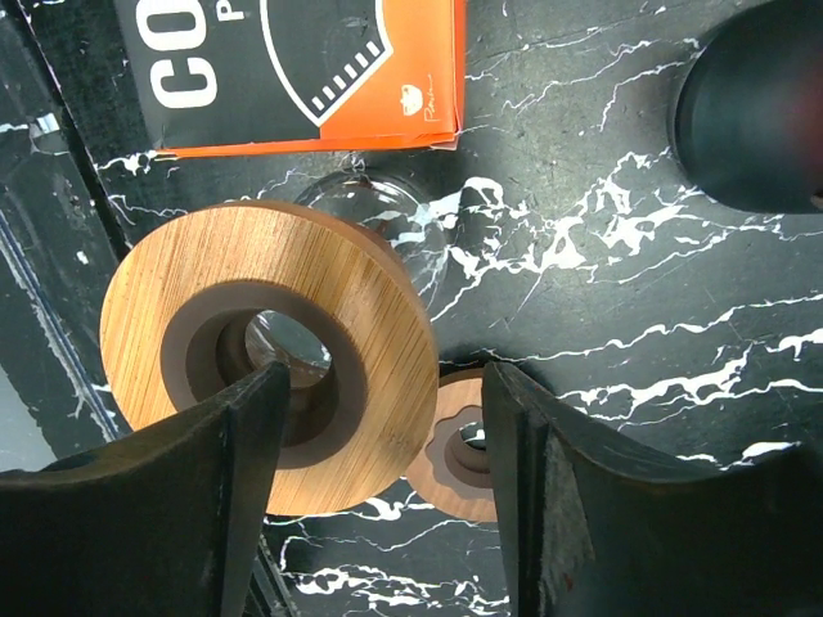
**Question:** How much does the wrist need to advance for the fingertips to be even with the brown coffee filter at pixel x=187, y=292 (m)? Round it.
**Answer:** Something like 0.01 m.

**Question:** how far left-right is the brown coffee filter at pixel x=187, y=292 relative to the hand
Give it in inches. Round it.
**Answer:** 2 in to the left or so.

